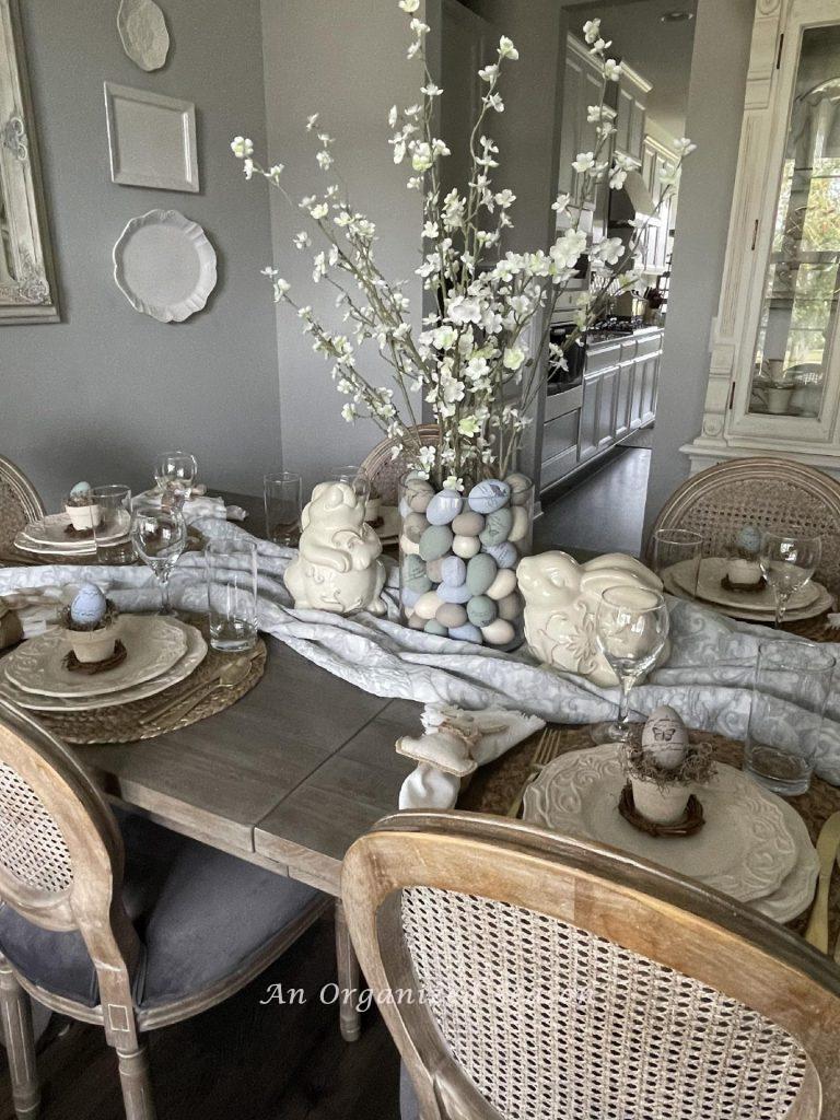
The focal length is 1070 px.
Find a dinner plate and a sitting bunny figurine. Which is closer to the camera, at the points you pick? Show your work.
Dinner plate: at (704, 855), depth ≈ 108.1 cm
Sitting bunny figurine: at (574, 608), depth ≈ 140.6 cm
Compare the depths: 108.1 < 140.6
Closer: dinner plate
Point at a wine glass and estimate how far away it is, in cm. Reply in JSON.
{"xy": [628, 645], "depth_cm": 127.6}
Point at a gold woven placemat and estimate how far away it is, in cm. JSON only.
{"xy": [137, 709], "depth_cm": 138.9}
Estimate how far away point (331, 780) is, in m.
1.235
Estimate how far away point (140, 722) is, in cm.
135.7
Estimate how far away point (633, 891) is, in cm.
81.5
